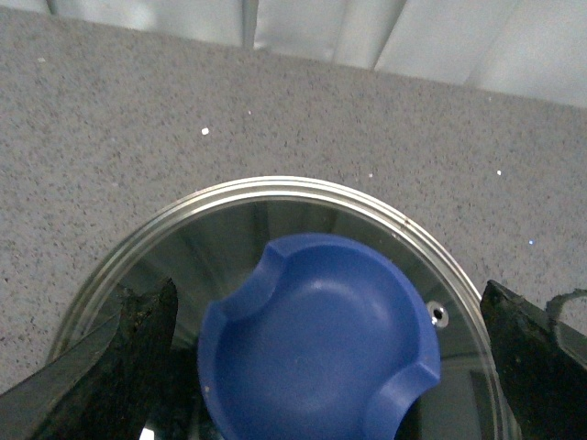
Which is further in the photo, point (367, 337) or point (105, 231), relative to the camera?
point (105, 231)

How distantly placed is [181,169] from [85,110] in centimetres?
9.7

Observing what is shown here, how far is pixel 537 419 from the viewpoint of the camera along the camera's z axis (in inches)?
3.17

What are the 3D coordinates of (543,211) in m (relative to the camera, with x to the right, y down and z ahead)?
(0.213, -0.012, 0.309)

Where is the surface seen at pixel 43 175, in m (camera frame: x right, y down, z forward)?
(-0.175, -0.035, 0.254)

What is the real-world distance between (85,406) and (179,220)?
0.093 metres

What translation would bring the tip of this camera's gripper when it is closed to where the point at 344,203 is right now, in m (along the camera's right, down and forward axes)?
(0.013, -0.029, 0.063)

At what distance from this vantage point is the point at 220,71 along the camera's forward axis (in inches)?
13.22

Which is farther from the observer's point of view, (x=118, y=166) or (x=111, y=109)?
(x=111, y=109)

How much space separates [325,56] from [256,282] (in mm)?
328

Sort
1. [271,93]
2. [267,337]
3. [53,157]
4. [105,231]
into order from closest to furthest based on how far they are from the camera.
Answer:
[267,337]
[105,231]
[53,157]
[271,93]

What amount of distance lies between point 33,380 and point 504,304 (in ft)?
0.337

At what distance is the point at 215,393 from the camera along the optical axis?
81 mm

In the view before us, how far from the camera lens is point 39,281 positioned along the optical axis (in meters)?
0.217

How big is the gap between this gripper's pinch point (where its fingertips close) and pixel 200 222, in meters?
0.072

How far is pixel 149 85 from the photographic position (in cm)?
31.4

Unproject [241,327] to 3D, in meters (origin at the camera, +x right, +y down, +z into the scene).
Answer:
(-0.013, 0.025, 0.091)

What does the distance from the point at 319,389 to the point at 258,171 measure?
0.696 ft

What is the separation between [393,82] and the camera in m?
0.365

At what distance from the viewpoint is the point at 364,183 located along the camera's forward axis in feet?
0.962

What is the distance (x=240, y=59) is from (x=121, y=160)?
157mm

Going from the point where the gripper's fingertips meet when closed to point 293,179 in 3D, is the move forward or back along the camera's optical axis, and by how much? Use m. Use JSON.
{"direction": "forward", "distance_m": 0.067}

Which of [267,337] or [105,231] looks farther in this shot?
[105,231]

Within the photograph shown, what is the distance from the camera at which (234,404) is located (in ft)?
0.272

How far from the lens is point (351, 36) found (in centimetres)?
34.8

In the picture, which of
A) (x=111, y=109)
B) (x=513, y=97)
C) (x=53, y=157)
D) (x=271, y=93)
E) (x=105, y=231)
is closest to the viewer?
(x=105, y=231)

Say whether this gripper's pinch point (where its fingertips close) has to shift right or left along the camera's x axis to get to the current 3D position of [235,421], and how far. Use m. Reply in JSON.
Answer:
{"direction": "left", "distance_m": 0.023}
